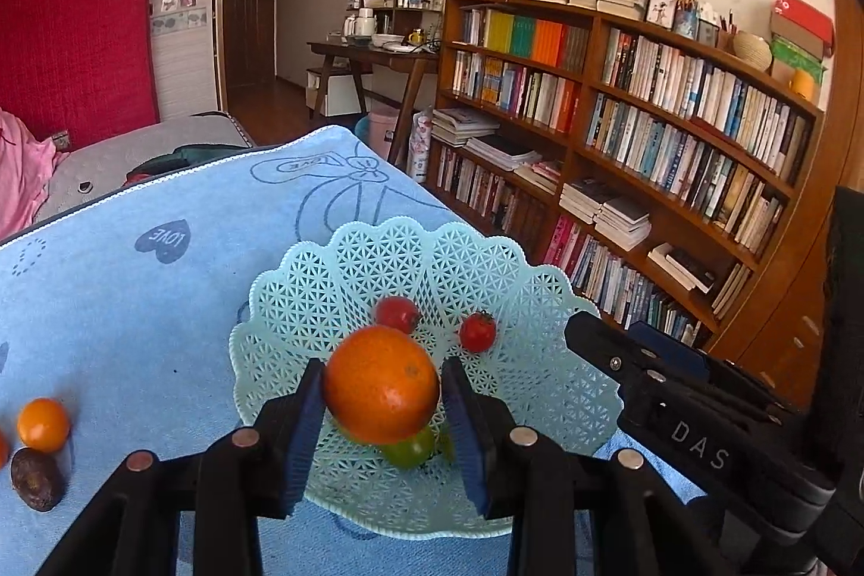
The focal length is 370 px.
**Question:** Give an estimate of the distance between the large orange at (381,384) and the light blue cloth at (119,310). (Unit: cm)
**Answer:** Around 26.5 cm.

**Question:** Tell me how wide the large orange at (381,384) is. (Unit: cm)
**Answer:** Something like 3.4 cm.

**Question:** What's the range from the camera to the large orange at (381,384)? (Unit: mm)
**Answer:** Estimated at 97 mm.

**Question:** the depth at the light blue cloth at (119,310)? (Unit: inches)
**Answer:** It's about 9.7 in away.

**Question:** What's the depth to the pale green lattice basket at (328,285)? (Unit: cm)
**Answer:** Its depth is about 24.6 cm.

